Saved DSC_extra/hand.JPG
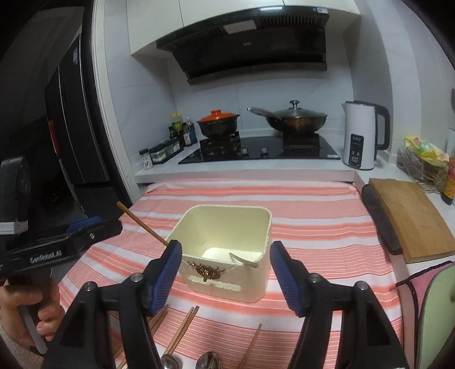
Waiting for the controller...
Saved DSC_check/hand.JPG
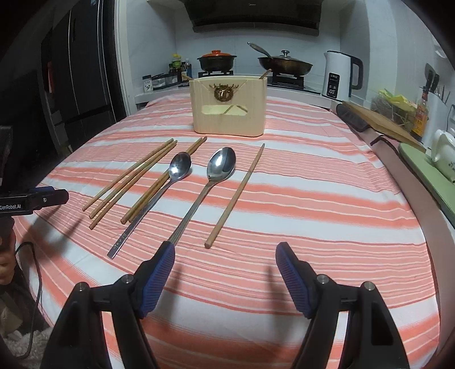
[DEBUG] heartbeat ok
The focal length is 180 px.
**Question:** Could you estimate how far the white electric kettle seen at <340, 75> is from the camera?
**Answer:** 48.7 centimeters

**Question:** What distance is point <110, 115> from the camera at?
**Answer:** 83.5 centimeters

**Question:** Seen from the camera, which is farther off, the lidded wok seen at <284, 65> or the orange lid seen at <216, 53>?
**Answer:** the orange lid

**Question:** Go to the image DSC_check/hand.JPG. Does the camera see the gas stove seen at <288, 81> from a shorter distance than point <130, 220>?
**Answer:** no

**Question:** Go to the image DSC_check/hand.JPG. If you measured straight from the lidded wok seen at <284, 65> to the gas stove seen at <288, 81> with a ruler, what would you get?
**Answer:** 11.8 centimeters

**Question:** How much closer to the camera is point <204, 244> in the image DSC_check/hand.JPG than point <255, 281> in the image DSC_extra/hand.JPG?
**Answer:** 6.9 centimeters

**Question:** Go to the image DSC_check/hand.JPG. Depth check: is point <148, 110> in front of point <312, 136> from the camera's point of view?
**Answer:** no

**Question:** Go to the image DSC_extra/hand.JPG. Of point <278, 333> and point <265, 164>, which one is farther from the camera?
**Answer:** point <265, 164>

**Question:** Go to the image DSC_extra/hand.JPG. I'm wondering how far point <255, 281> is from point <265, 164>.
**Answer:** 49.4 centimeters

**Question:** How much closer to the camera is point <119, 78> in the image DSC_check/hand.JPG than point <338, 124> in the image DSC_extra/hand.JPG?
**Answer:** 22.4 centimeters

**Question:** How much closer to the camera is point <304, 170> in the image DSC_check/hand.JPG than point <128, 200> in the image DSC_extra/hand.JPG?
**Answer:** 63.5 centimeters

